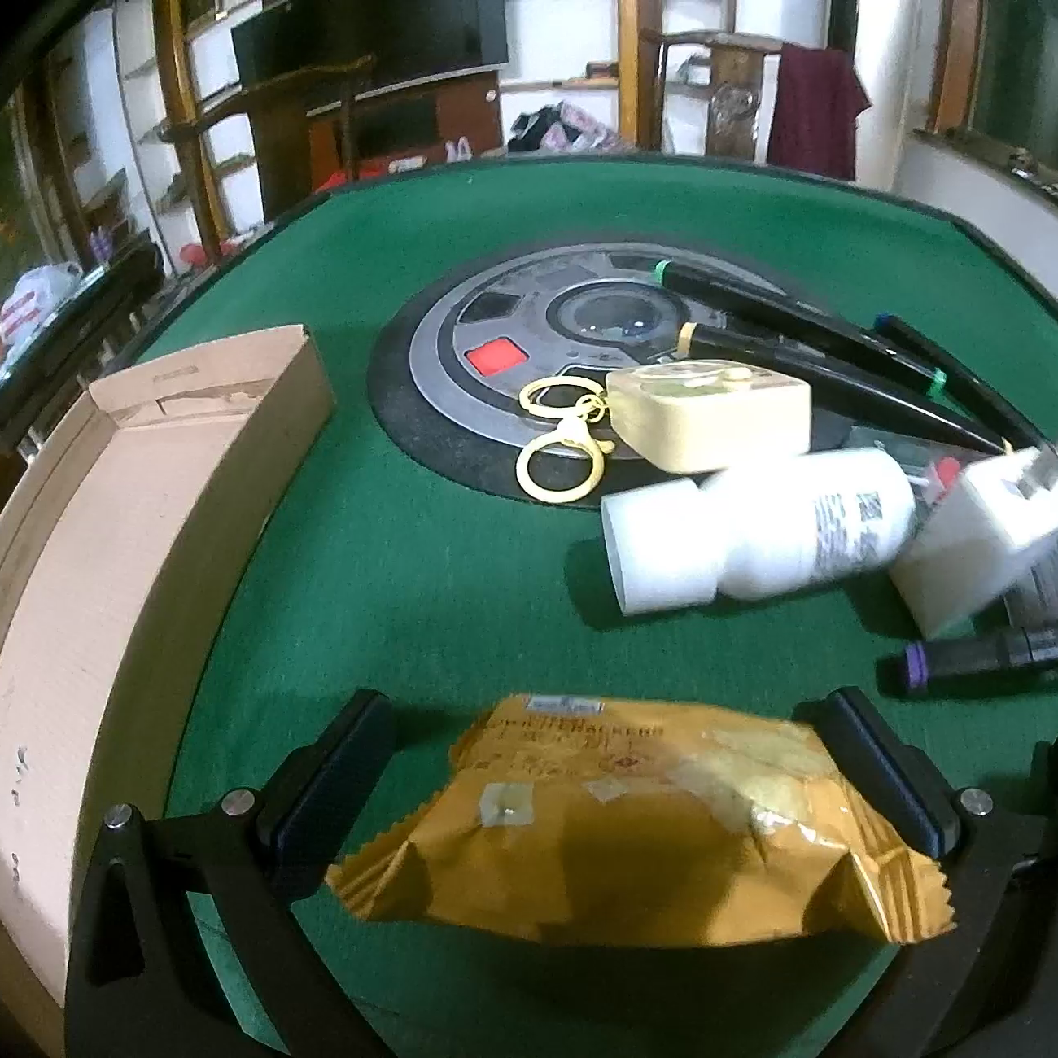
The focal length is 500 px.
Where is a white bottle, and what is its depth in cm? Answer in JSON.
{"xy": [761, 531], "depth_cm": 11.0}
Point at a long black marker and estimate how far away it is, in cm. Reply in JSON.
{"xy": [752, 303], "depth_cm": 20.4}
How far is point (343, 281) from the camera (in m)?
0.266
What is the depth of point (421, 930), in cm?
8.2
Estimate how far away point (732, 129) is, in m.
0.803
